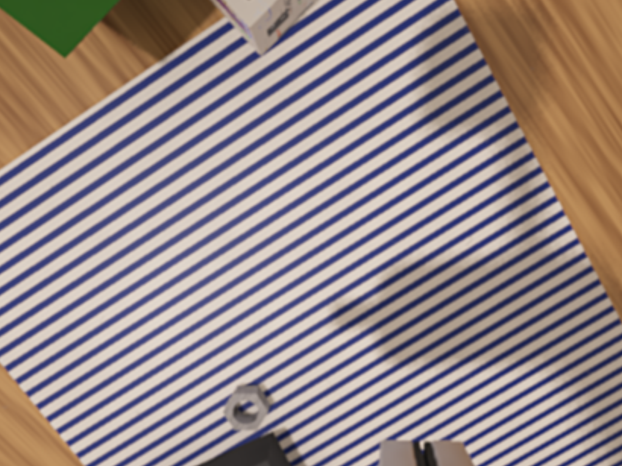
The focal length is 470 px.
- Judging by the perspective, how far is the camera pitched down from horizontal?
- 85 deg
